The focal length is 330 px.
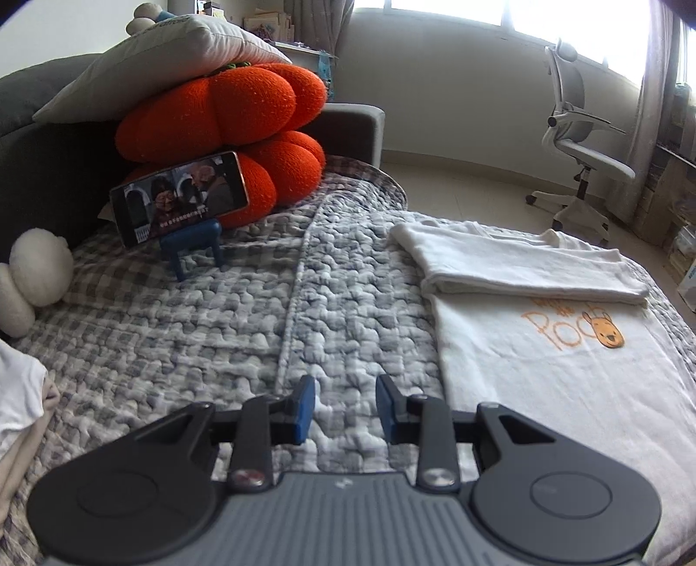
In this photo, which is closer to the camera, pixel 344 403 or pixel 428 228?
pixel 344 403

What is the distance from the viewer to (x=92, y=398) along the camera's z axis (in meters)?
0.234

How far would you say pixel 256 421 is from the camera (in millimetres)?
84

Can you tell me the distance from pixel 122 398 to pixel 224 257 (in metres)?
0.219

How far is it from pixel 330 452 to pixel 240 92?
16.82 inches

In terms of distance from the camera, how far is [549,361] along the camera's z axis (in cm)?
25.4

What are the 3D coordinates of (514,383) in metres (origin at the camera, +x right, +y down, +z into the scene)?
(0.142, 0.063, 0.237)

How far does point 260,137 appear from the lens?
1.421ft

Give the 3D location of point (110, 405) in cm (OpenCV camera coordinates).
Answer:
(-21.2, 8.9, 23.0)

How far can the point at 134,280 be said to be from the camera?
351 mm

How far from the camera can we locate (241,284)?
0.355 metres

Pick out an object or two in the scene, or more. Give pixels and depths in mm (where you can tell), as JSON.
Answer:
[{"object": "white plush toy", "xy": [33, 279]}, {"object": "white T-shirt", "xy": [544, 375], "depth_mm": 243}, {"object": "thick band", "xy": [522, 266]}, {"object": "grey-and-white quilt", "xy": [244, 331], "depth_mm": 301}, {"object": "phone", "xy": [181, 196], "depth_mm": 338}, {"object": "dark grey headboard", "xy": [39, 153]}]

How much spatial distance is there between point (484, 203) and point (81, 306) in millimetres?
1812

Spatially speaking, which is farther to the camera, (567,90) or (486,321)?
(567,90)

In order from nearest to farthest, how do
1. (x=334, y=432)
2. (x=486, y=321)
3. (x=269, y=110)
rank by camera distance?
(x=334, y=432), (x=486, y=321), (x=269, y=110)

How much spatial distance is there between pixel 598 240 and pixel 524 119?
0.944 metres

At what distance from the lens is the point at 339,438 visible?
0.683 feet

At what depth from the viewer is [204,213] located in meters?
0.356
